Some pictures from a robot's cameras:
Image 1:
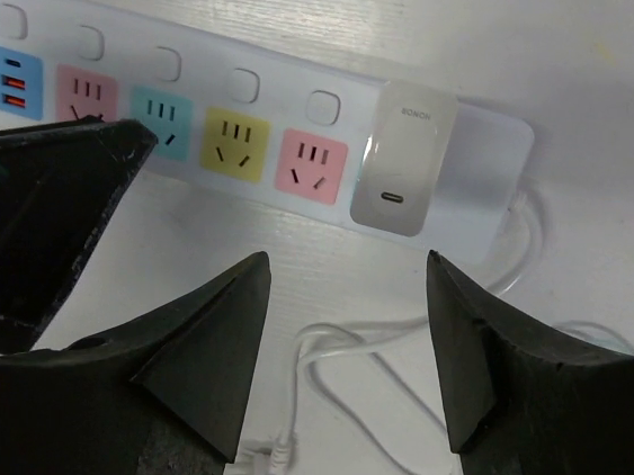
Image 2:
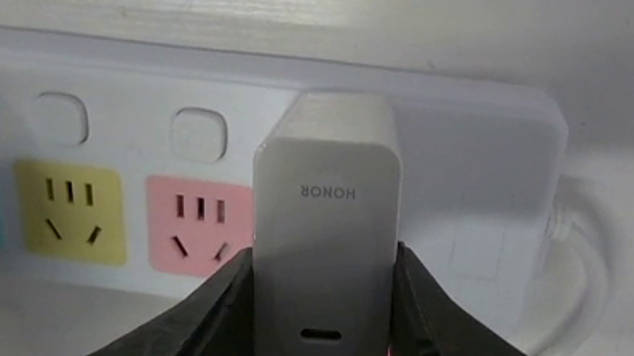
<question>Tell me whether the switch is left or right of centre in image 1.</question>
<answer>right</answer>
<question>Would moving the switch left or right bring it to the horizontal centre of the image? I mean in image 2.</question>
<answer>right</answer>
